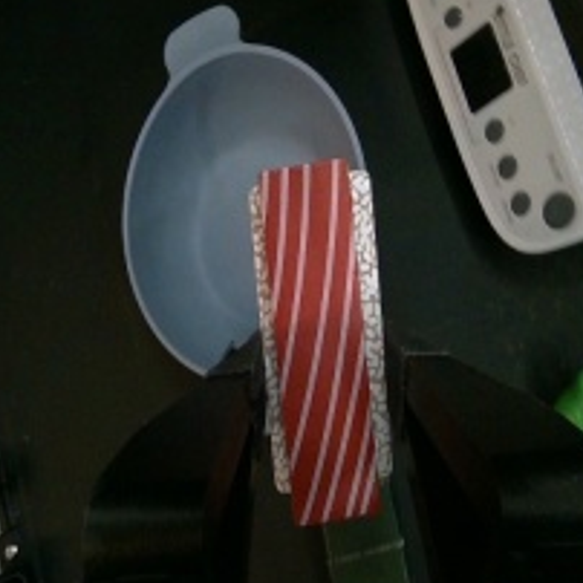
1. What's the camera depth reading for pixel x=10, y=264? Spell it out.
two hundred eighty-eight millimetres
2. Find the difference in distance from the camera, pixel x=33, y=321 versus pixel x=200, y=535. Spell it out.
two hundred eleven millimetres
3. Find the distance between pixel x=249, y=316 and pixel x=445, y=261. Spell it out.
one hundred eight millimetres
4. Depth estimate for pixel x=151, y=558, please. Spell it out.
seventy millimetres
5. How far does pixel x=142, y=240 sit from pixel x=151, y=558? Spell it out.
one hundred ninety-two millimetres
